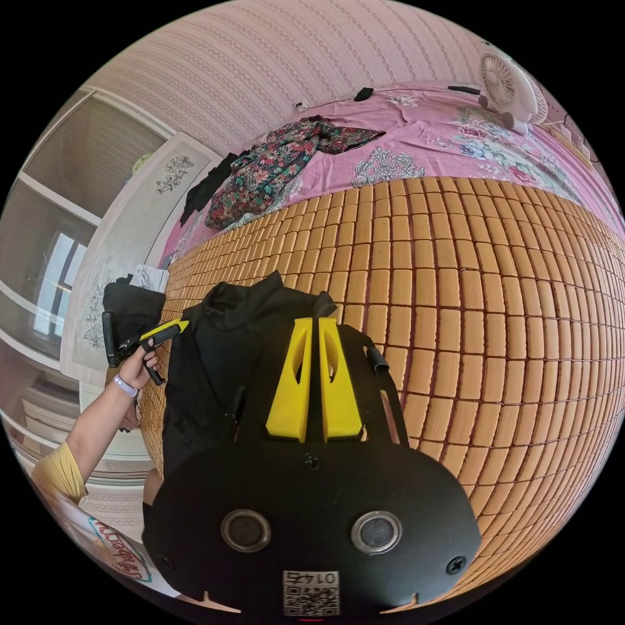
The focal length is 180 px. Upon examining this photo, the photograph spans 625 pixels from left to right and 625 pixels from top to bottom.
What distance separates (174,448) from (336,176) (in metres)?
0.653

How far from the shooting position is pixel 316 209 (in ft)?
0.862

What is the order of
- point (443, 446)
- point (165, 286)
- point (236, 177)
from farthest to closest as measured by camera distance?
point (165, 286)
point (236, 177)
point (443, 446)

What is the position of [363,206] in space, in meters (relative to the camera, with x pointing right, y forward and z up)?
(0.069, 0.217, 0.152)

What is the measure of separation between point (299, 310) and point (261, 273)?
0.381 feet

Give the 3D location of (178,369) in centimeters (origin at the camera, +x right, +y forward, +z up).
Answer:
(-29.5, 32.6, -11.3)

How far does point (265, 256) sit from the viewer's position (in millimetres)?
289

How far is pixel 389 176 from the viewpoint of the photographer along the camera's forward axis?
212mm

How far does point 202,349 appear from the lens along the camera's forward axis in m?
0.303

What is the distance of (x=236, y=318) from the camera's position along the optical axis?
0.264m

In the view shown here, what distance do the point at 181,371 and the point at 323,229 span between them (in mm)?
390

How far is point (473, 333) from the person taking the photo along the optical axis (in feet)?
0.394

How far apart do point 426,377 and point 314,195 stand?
1.032ft

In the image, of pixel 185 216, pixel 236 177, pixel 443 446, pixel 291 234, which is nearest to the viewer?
pixel 443 446

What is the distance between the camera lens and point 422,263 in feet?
0.523

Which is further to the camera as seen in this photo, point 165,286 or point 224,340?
point 165,286

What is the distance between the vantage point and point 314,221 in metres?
0.254

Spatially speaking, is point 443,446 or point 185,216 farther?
point 185,216

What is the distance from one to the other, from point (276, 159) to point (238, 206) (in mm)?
144

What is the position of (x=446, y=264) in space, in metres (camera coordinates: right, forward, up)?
(0.131, 0.146, 0.052)

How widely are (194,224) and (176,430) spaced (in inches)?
33.62

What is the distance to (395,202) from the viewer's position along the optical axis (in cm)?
19.3

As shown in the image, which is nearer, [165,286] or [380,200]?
[380,200]
